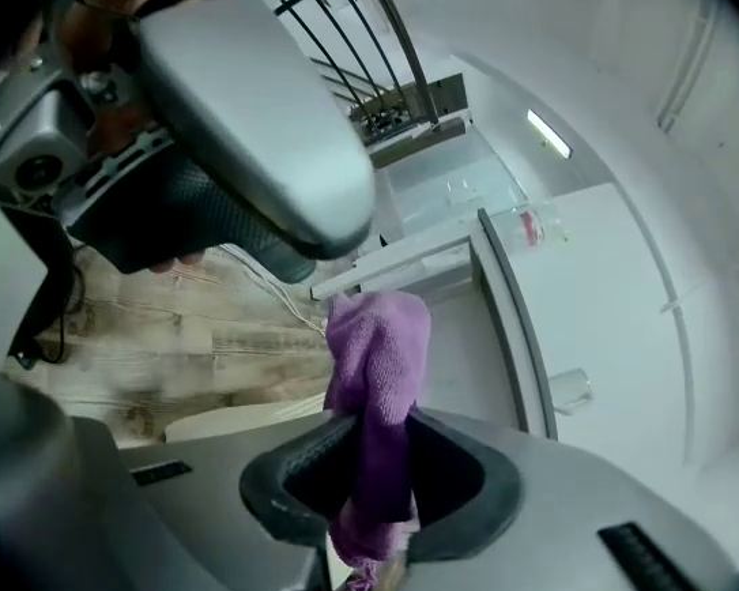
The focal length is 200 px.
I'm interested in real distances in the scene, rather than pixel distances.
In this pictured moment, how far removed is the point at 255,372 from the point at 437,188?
4.278 meters

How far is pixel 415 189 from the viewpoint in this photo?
12.865 feet

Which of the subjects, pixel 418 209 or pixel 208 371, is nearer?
pixel 208 371

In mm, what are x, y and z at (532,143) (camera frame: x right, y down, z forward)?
(3082, -3016, 2792)

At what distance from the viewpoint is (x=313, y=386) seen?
717 mm

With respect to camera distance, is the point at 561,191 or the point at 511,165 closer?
the point at 561,191

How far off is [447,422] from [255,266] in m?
0.751

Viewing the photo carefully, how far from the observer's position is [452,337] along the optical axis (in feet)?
4.179

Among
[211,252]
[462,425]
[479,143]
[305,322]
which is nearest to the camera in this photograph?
[462,425]

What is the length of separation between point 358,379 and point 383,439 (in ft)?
0.107

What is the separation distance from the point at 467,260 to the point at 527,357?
0.676 m

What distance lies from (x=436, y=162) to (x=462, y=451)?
4.956m

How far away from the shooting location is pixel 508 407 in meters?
1.002

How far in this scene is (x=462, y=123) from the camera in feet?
5.414

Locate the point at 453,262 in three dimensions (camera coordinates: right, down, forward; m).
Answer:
(0.459, -0.186, 1.064)

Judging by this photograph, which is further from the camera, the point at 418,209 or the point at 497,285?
the point at 418,209

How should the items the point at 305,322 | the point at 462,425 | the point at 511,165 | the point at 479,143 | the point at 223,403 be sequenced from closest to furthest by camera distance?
the point at 462,425, the point at 223,403, the point at 305,322, the point at 511,165, the point at 479,143

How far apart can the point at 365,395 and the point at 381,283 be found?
114.4 centimetres

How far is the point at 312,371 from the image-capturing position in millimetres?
743

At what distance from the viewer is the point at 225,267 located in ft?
1.856

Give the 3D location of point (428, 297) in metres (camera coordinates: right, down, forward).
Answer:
(0.401, 0.012, 1.372)

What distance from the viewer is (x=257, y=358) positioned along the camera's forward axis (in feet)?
1.856

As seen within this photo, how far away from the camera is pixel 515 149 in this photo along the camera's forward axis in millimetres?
3041
